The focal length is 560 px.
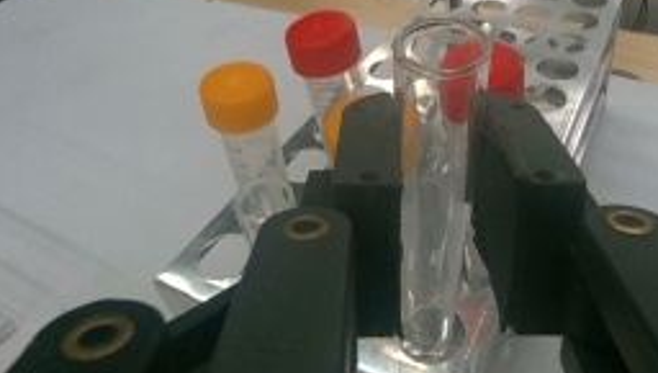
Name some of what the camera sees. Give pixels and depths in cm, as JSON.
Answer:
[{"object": "orange-capped tube", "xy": [240, 111], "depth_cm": 15.5}, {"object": "red-capped tube", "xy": [320, 47], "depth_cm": 15.4}]

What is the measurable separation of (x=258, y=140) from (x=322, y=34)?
0.116 ft

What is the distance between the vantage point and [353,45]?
15.8 cm

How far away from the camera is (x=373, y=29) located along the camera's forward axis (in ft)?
1.417

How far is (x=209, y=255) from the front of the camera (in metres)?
0.187

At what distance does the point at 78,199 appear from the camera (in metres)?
0.334

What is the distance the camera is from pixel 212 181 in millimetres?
328

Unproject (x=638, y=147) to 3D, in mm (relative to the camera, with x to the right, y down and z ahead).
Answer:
(174, -21, 294)

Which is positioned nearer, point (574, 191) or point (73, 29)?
point (574, 191)

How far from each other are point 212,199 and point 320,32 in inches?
7.01

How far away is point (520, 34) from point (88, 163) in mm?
264

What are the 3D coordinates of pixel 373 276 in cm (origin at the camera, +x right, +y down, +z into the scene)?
(0.7, 1.3, 8.0)

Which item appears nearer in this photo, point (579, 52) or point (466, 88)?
point (466, 88)

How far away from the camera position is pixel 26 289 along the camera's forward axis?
0.291 m

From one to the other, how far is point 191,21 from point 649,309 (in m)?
0.479

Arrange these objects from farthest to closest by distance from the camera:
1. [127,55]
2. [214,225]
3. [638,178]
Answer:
[127,55], [638,178], [214,225]

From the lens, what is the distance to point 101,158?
14.15 inches

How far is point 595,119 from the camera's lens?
294mm
